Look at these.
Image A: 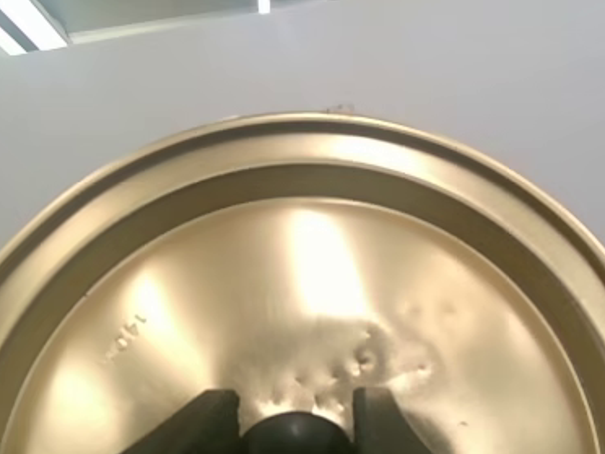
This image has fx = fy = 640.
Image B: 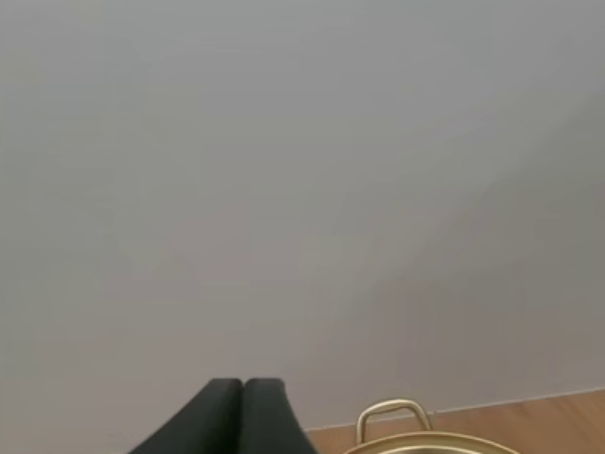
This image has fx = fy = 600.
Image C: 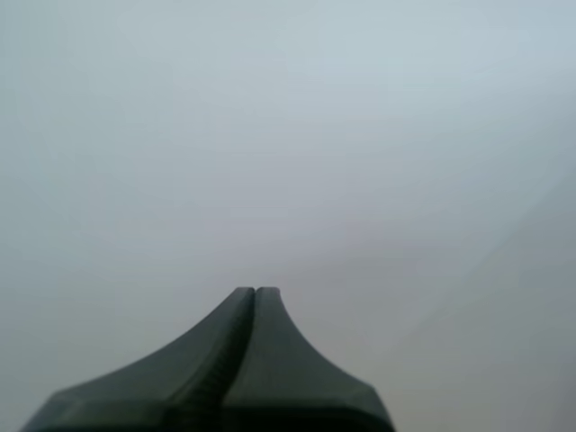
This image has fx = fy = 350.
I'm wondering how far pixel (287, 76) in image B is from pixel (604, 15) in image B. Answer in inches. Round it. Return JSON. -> {"estimate_in": 9}
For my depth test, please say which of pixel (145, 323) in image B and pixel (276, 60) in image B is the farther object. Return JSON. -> {"estimate": "pixel (145, 323) in image B"}
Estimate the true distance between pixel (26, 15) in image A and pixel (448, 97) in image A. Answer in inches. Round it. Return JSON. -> {"estimate_in": 109}
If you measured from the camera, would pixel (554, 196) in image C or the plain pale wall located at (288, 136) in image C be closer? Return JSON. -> {"estimate": "plain pale wall located at (288, 136) in image C"}
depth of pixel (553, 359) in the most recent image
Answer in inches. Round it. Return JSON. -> {"estimate_in": 21}
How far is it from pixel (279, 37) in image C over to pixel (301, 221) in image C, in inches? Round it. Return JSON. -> {"estimate_in": 8}
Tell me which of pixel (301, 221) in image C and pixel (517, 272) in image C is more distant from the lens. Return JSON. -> {"estimate": "pixel (517, 272) in image C"}
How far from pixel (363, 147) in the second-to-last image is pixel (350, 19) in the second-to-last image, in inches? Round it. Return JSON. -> {"estimate_in": 4}
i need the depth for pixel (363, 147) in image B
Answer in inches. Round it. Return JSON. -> {"estimate_in": 18}
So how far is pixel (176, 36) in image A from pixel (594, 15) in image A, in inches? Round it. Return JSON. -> {"estimate_in": 10}
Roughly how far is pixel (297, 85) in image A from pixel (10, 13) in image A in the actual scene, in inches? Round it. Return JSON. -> {"estimate_in": 106}
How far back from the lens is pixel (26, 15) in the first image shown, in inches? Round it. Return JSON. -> {"estimate_in": 108}
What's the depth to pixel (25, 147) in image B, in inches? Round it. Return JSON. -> {"estimate_in": 17}
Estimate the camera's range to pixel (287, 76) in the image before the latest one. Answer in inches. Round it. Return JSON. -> {"estimate_in": 17}
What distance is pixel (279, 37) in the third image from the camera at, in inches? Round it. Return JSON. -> {"estimate_in": 15}
